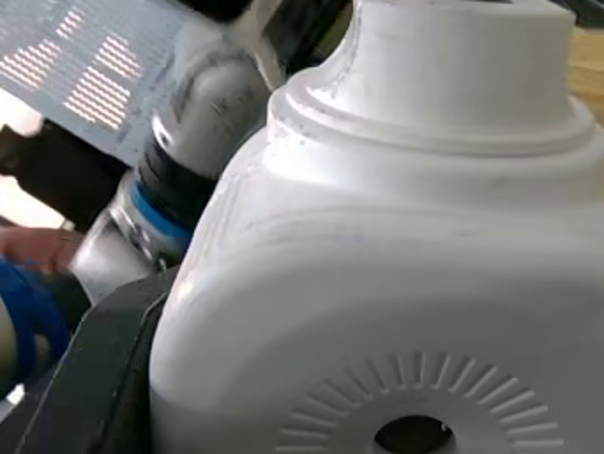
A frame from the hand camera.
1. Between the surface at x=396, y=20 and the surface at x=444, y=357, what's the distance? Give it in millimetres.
That's roughly 32 millimetres.
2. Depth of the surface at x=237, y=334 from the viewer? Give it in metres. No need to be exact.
It's roughly 0.06 metres from the lens.
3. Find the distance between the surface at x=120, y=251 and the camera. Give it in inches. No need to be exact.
13 inches.
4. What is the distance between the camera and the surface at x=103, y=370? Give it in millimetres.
Around 72 millimetres.
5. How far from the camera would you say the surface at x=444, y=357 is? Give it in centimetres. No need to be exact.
About 7 centimetres.
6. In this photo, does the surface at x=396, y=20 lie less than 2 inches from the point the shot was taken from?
No.
